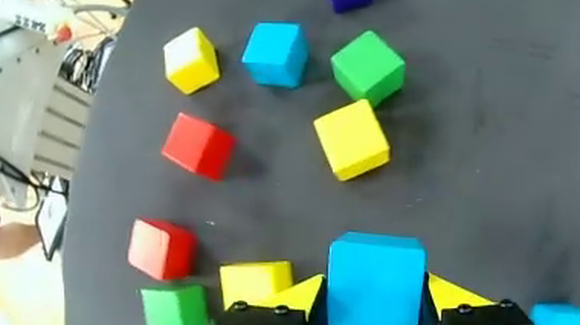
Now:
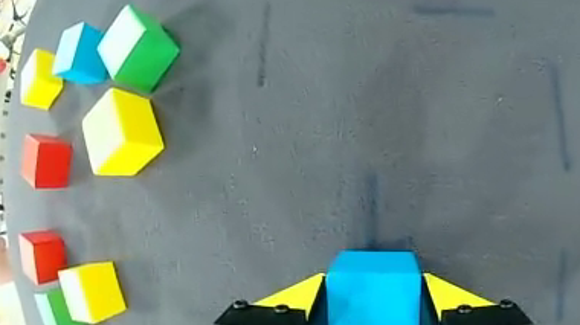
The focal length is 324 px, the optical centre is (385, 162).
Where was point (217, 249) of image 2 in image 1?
[437, 249]
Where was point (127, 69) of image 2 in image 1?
[377, 87]
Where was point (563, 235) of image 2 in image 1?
out of view
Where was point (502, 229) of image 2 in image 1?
out of view
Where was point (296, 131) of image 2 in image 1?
[508, 168]
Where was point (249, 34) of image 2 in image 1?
[469, 91]
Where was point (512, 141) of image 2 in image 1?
out of view
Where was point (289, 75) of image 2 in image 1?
[502, 129]
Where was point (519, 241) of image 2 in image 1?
out of view
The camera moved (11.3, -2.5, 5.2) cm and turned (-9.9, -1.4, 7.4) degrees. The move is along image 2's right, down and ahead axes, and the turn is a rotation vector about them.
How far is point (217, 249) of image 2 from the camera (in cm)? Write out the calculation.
Match in image 1: (437, 249)
Lens distortion: too large to triangulate
Estimated depth ≈ 12.8 cm
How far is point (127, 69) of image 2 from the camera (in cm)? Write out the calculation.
Match in image 1: (377, 87)
Lens distortion: too large to triangulate
Estimated depth ≈ 11.0 cm
